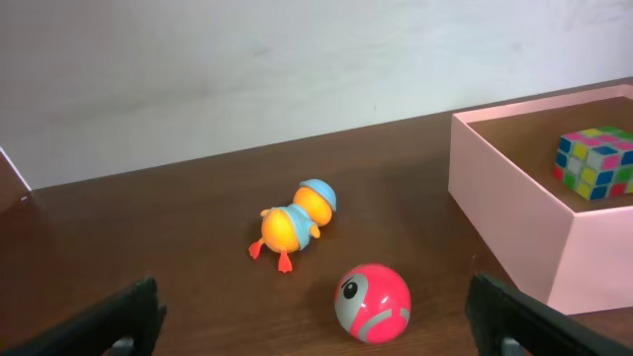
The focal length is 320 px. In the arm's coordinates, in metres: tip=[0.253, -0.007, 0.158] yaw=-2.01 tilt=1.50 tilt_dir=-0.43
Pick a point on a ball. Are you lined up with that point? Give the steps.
Ball: at (372, 305)
Spot straight below the gripper: below the image
Offset right in the image ≈ 0.020 m
Offset up in the image ≈ 0.084 m
Image right, in the arm's axes = (cos(yaw), sin(yaw)) = (cos(-2.01), sin(-2.01)) = (-0.425, -0.905)
Image up, in the arm's axes = (-sin(yaw), cos(yaw)) = (0.905, -0.425)
Move = offset right × image right + offset up × image up = 0.020 × (-0.425, -0.905) + 0.084 × (0.905, -0.425) = (0.068, -0.054) m
Target = tip + move = (0.253, -0.007) + (0.068, -0.054) = (0.321, -0.061) m
Length of the move = √(0.068² + (-0.054)²) = 0.087 m
Lined up (within 0.02 m)? 0.087 ≥ 0.02, so no
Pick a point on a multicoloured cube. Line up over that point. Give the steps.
Multicoloured cube: at (594, 157)
Spot straight below the gripper: below the image
Offset right in the image ≈ 0.268 m
Offset up in the image ≈ 0.223 m
Image right, in the arm's axes = (cos(yaw), sin(yaw)) = (cos(-2.01), sin(-2.01)) = (-0.425, -0.905)
Image up, in the arm's axes = (-sin(yaw), cos(yaw)) = (0.905, -0.425)
Move = offset right × image right + offset up × image up = 0.268 × (-0.425, -0.905) + 0.223 × (0.905, -0.425) = (0.088, -0.337) m
Target = tip + move = (0.253, -0.007) + (0.088, -0.337) = (0.341, -0.344) m
Length of the move = √(0.088² + (-0.337)²) = 0.348 m
Lined up before the move (within 0.02 m)? 0.348 ≥ 0.02, so no
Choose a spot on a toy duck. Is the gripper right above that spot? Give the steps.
Toy duck: at (315, 197)
Spot straight below the gripper: below the image
Offset right in the image ≈ -0.023 m
Offset up in the image ≈ 0.246 m
Image right, in the arm's axes = (cos(yaw), sin(yaw)) = (cos(-2.01), sin(-2.01)) = (-0.425, -0.905)
Image up, in the arm's axes = (-sin(yaw), cos(yaw)) = (0.905, -0.425)
Move = offset right × image right + offset up × image up = -0.023 × (-0.425, -0.905) + 0.246 × (0.905, -0.425) = (0.232, -0.084) m
Target = tip + move = (0.253, -0.007) + (0.232, -0.084) = (0.485, -0.091) m
Length of the move = √(0.232² + (-0.084)²) = 0.247 m
Lined up (within 0.02 m)? 0.247 ≥ 0.02, so no
